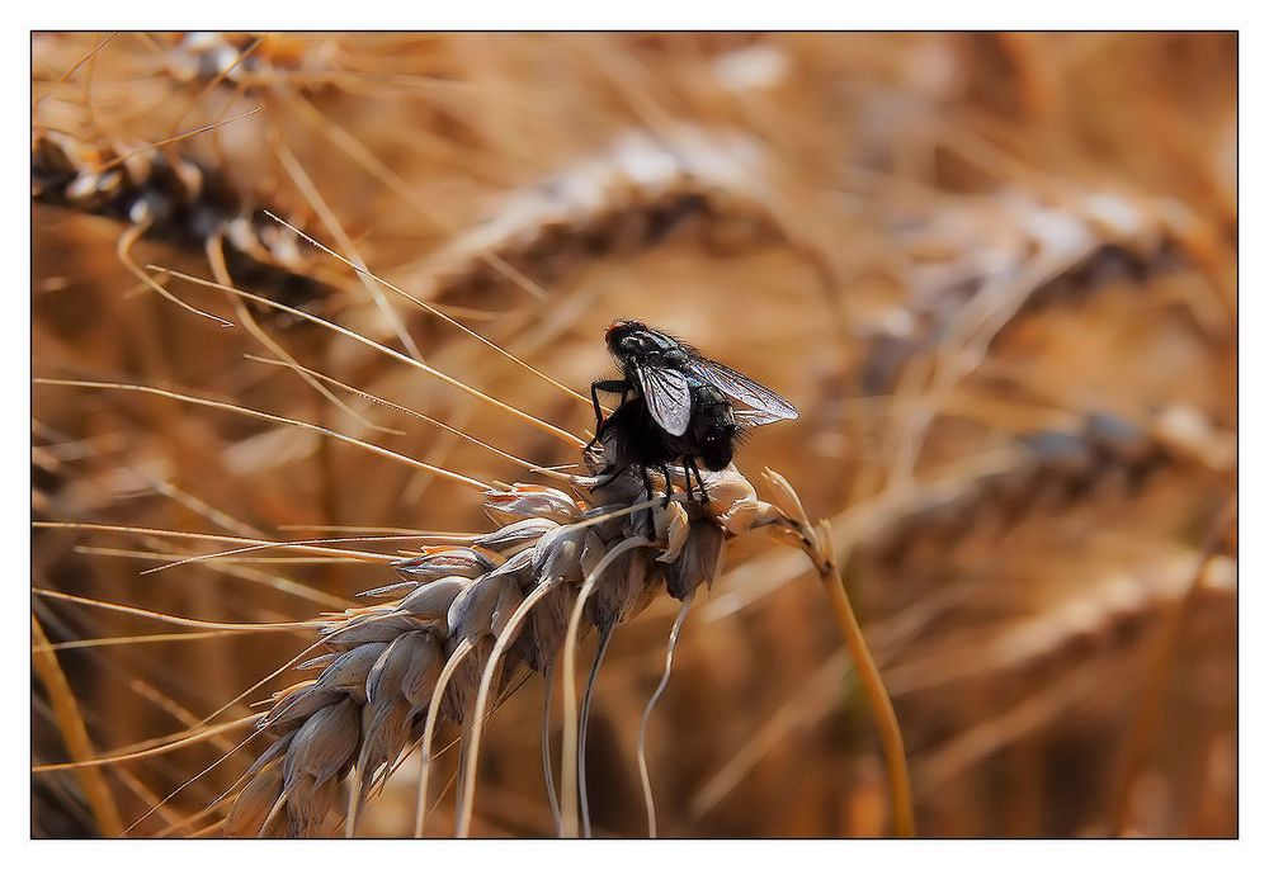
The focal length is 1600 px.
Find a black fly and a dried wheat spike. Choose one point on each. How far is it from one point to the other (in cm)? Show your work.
Black fly: at (674, 407), depth ≈ 8.5 cm
Dried wheat spike: at (468, 625), depth ≈ 8.4 cm
Gap in the image plane ≈ 1.6 cm
Depth gap = 8.5 − 8.4 = 0.1 cm
Straight-line distance = √(gap in the image plane² + depth gap²) = √(1.6² + 0.1²) = 1.6 cm
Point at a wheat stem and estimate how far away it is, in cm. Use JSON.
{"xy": [869, 689], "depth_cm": 9.4}
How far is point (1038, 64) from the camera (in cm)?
13.5
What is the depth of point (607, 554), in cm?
8.4
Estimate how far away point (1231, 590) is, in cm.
12.7
